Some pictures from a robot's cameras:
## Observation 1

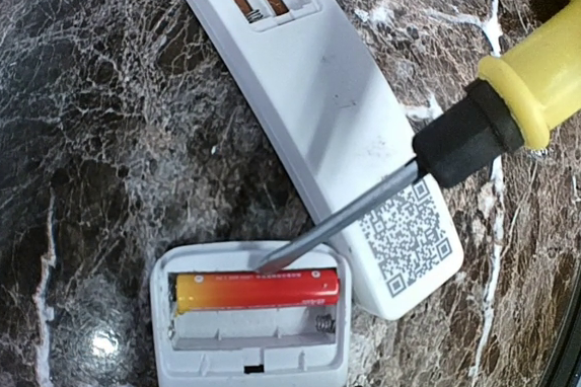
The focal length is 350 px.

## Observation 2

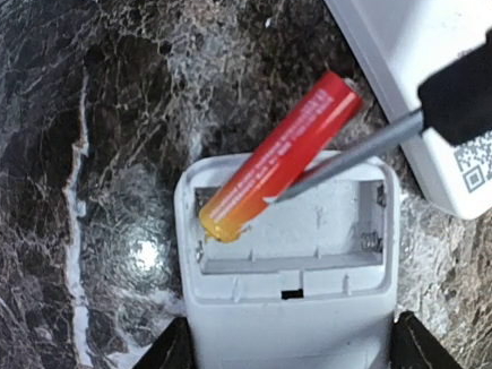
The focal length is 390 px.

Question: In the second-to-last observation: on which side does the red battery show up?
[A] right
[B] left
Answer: [B] left

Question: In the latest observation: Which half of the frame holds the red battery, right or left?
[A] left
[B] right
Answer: [B] right

